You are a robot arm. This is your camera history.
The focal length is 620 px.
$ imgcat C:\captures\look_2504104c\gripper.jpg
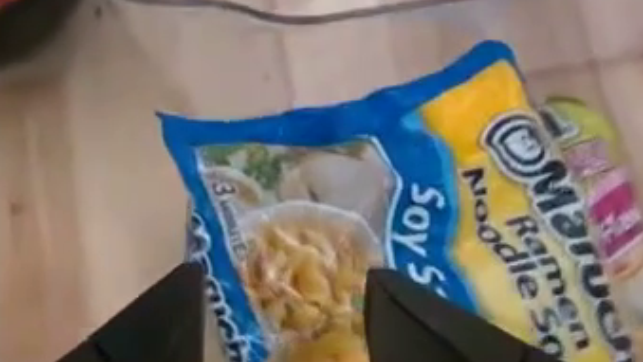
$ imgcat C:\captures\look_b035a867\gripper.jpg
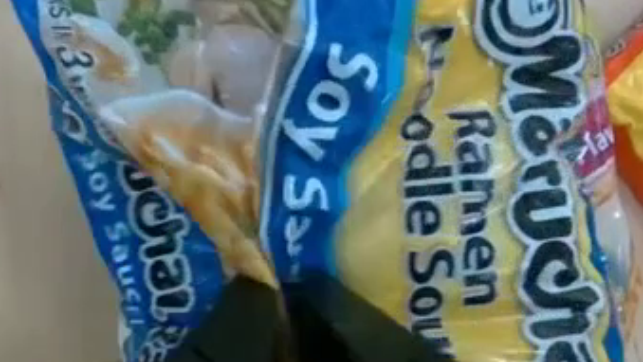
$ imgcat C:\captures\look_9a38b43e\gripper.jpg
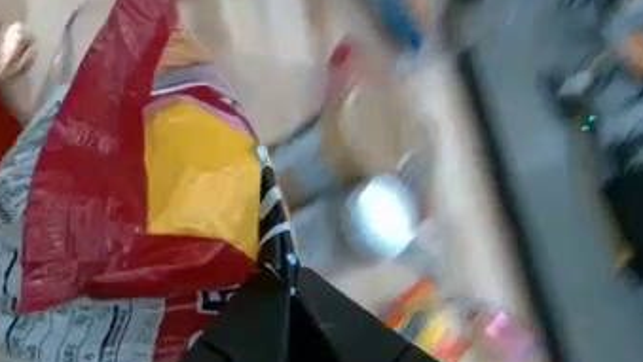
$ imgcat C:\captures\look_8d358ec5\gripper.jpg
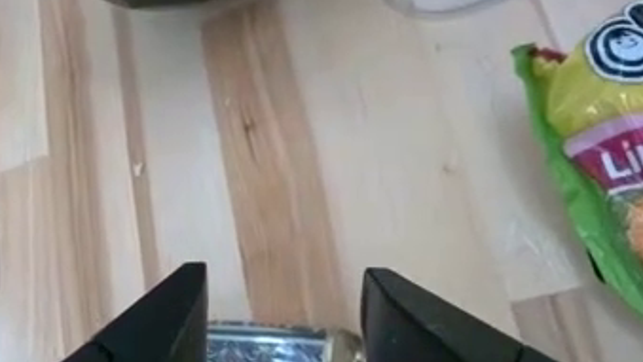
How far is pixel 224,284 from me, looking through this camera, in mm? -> 242 millimetres.
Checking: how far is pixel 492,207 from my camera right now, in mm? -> 226 millimetres.
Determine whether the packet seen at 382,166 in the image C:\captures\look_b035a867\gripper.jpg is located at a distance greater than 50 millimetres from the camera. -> Yep.
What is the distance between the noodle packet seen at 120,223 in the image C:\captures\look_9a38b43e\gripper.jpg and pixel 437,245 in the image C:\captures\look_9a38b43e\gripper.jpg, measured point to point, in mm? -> 512 millimetres.
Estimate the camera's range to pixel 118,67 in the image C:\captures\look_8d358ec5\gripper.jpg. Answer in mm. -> 287 millimetres.
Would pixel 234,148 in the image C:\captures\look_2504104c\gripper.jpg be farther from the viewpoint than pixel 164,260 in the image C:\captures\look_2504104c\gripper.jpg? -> Nope.
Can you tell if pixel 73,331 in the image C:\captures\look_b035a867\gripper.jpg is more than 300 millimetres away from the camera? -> Nope.
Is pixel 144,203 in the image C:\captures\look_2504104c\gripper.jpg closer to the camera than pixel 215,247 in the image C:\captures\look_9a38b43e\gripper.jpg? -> Nope.
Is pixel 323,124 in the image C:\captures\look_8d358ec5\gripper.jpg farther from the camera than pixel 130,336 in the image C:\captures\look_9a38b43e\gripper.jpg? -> Yep.
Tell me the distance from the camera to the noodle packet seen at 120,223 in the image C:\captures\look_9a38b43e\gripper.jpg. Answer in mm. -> 105 millimetres.
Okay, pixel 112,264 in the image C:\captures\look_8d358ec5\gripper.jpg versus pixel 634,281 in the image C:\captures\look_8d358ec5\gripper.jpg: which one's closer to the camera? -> Pixel 634,281 in the image C:\captures\look_8d358ec5\gripper.jpg.
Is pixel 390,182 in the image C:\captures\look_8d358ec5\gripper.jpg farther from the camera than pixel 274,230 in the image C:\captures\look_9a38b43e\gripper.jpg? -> Yep.
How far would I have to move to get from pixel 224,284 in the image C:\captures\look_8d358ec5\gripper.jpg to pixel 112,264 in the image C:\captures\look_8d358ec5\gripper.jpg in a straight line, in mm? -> 54 millimetres.
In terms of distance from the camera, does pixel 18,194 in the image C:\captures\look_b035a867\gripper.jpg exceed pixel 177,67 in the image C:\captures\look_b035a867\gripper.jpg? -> Yep.
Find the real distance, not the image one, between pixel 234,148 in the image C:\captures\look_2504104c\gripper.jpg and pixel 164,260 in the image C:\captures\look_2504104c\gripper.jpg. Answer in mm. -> 89 millimetres.
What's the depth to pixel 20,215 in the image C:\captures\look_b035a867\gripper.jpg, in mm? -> 149 millimetres.
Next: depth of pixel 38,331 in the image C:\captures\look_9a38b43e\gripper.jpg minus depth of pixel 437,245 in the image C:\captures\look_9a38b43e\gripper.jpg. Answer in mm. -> -488 millimetres.
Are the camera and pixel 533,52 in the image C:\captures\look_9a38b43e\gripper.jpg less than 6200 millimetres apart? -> Yep.
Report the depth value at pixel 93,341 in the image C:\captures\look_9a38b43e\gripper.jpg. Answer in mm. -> 105 millimetres.
